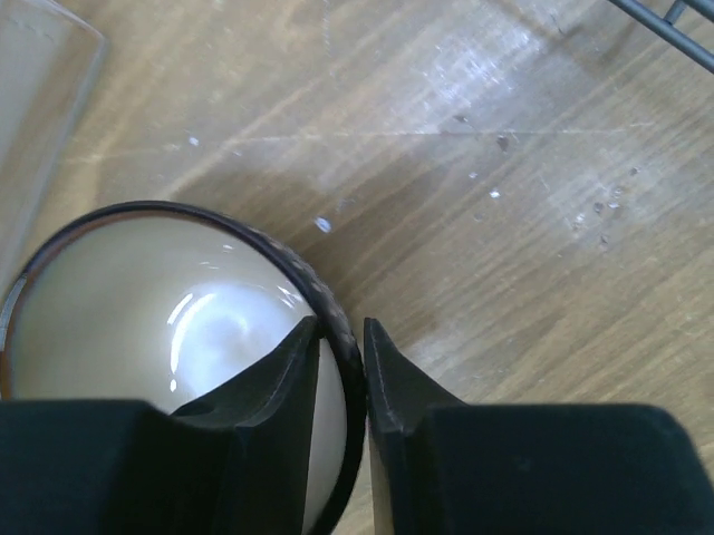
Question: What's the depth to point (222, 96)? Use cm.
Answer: 15.8 cm

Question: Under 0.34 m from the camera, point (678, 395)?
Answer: yes

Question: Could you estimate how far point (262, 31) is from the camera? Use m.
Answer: 0.152 m

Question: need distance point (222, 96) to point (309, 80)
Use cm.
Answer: 3.2 cm

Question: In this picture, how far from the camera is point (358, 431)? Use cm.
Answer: 13.0 cm

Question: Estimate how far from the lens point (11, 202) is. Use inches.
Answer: 6.1 in

